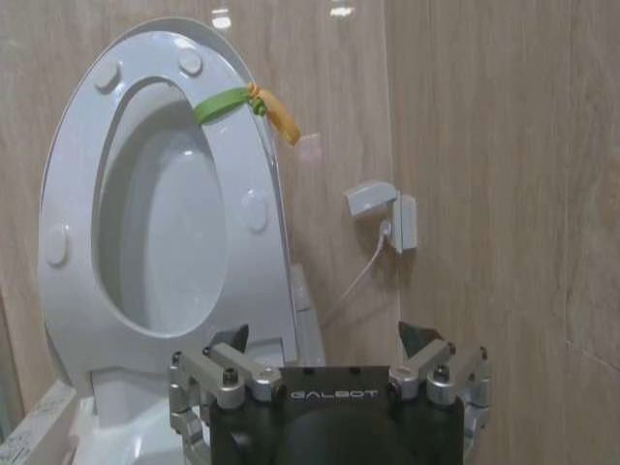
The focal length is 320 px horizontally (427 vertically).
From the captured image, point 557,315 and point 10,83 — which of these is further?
point 10,83

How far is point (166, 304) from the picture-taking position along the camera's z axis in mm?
537

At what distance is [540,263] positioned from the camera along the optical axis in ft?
1.351

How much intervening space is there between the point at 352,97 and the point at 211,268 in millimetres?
511

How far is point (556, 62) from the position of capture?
0.359 m

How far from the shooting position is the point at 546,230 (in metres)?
0.396

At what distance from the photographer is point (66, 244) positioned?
0.454m

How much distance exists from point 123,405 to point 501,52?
716 mm

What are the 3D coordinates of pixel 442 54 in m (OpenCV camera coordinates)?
(0.259, -0.272, 0.621)

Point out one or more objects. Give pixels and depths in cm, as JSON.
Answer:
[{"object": "white wall socket", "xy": [386, 213], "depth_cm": 78.2}]

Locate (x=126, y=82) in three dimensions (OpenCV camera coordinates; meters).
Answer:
(-0.290, -0.180, 0.485)

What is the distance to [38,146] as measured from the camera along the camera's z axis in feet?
2.587

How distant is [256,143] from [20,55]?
73.8cm

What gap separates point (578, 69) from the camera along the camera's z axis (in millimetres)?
333

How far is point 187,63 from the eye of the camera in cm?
48.4

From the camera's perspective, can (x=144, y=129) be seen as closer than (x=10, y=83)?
Yes

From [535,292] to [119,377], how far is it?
629 millimetres
